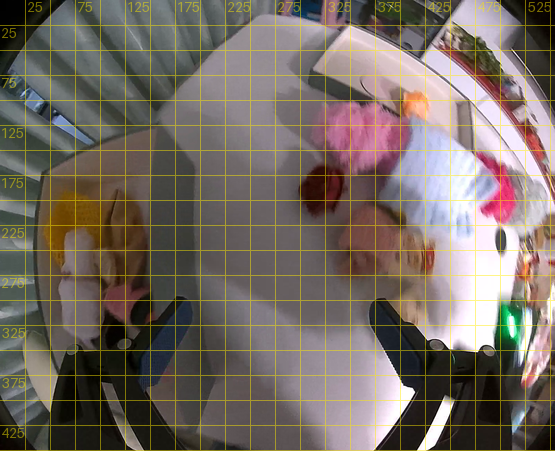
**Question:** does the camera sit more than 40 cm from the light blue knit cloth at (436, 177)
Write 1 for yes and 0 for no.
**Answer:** 0

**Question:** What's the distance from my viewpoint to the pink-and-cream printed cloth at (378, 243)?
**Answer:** approximately 18 cm

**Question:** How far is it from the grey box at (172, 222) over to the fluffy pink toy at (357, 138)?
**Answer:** approximately 18 cm

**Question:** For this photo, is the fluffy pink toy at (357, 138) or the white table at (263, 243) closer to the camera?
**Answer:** the fluffy pink toy

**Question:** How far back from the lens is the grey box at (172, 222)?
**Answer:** approximately 17 cm

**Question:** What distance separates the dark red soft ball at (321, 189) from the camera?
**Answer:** approximately 20 cm

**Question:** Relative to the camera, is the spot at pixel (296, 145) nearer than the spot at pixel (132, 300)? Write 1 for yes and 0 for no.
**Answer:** 0

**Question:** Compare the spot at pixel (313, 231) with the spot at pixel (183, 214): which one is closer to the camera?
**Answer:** the spot at pixel (183, 214)

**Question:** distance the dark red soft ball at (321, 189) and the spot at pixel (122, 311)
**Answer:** approximately 23 cm

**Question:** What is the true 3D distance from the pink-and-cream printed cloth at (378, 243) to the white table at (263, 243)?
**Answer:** approximately 12 cm

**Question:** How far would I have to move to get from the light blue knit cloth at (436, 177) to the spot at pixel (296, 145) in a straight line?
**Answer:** approximately 18 cm

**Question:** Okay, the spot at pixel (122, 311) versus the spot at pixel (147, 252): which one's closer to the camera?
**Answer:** the spot at pixel (122, 311)

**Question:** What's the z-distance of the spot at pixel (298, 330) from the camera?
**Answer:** approximately 22 cm

